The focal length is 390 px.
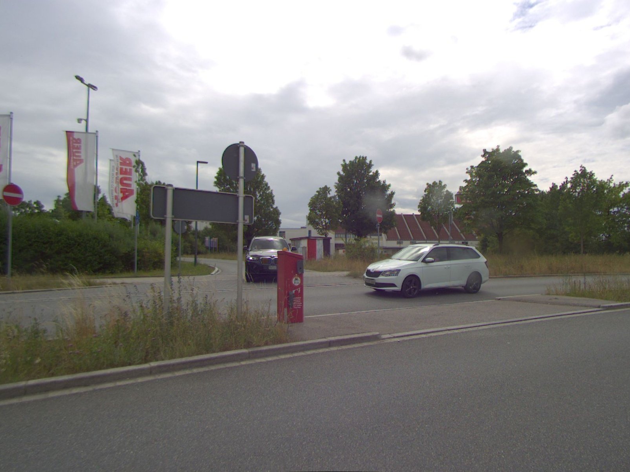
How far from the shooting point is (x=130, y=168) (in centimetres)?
2496

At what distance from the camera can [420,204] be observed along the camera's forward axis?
36.6 m

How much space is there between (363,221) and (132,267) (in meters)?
30.7

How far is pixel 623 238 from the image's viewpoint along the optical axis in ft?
128

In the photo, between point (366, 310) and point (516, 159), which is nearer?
point (366, 310)

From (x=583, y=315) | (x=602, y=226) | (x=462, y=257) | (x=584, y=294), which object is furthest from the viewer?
(x=602, y=226)

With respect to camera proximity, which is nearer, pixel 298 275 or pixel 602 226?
pixel 298 275

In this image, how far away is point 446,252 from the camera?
39.3ft

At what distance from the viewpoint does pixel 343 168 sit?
151 feet

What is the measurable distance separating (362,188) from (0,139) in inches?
1324

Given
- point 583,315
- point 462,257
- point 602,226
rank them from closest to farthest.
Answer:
point 583,315
point 462,257
point 602,226

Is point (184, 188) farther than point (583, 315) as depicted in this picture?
No

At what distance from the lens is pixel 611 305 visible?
8.33 m

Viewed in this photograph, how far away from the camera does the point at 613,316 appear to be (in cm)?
729

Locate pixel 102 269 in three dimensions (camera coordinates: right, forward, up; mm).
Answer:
(-9822, 18516, -1497)

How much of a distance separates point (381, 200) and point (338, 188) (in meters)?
5.72

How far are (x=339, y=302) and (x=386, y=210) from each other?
3672 centimetres

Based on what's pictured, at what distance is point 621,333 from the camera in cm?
588

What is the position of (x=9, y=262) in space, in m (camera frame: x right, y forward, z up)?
(-12.09, 16.09, -1.01)

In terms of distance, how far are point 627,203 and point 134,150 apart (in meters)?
43.0

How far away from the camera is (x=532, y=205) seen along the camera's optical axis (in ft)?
121

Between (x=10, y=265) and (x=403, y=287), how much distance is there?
15.4 m

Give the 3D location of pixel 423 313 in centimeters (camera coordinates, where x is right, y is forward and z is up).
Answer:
(214, 753, -147)
